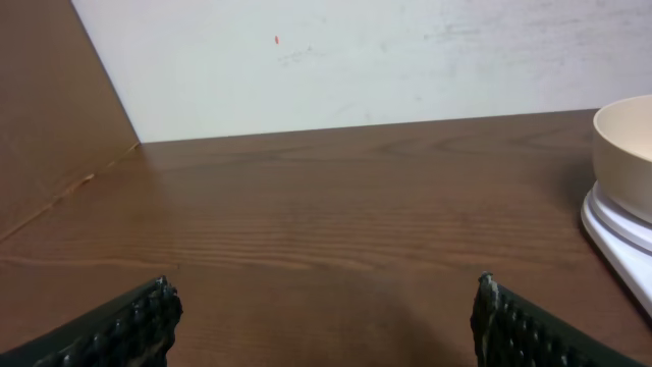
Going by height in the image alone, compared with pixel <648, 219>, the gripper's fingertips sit lower.
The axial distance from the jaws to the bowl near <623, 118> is 9.4 inches.
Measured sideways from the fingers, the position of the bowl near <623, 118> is 11.1 inches right.
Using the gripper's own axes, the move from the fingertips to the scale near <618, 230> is 9.4 inches right, 3.2 inches down and 6.1 inches forward.
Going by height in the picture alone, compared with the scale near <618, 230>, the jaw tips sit lower.
